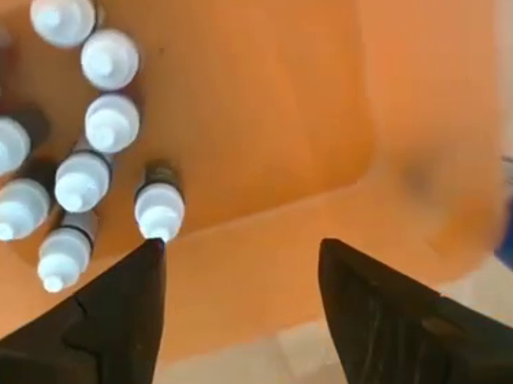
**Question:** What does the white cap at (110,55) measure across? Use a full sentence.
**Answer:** The real-world width of the white cap at (110,55) is close to 1.7 centimetres.

